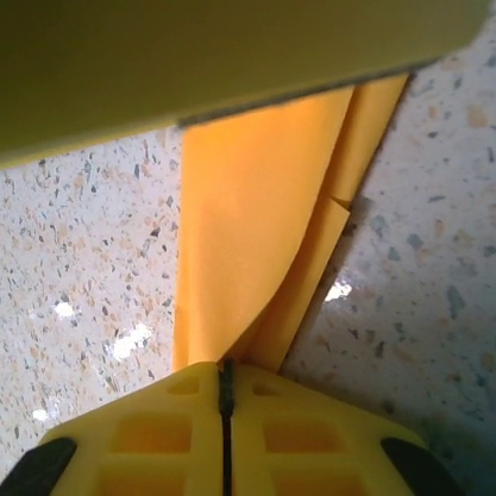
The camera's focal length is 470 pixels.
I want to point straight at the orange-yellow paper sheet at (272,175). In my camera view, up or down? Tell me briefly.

Up, in its own frame.

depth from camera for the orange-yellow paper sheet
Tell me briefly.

3 inches.

